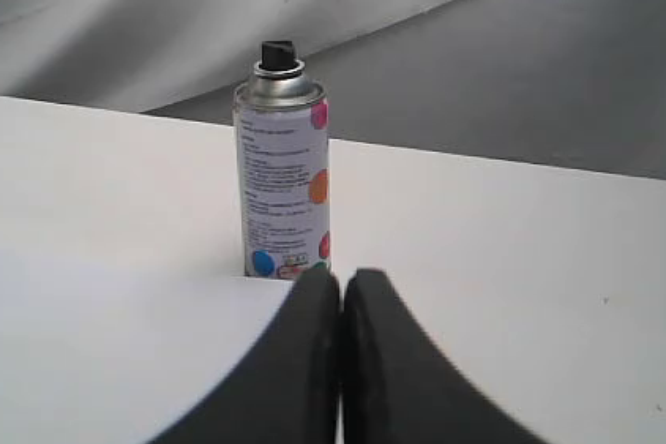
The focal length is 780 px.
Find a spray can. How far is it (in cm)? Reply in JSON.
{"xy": [280, 108], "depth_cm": 46.4}
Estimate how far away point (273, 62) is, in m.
0.472
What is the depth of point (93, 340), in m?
0.471
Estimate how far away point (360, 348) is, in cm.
9.2
